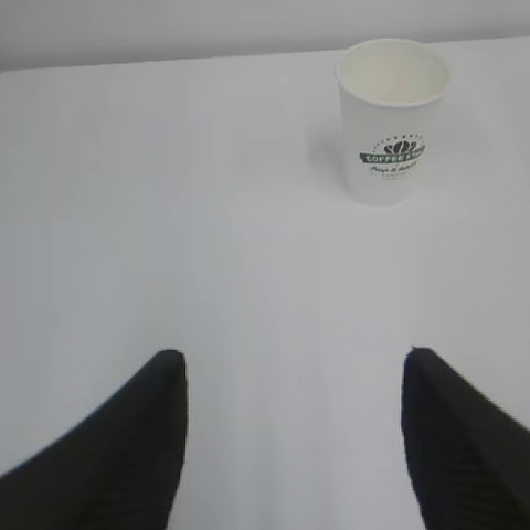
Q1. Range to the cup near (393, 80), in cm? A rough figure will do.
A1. 45 centimeters

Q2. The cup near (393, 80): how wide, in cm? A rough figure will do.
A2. 7 centimeters

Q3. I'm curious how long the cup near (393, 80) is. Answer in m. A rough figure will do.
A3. 0.13 meters

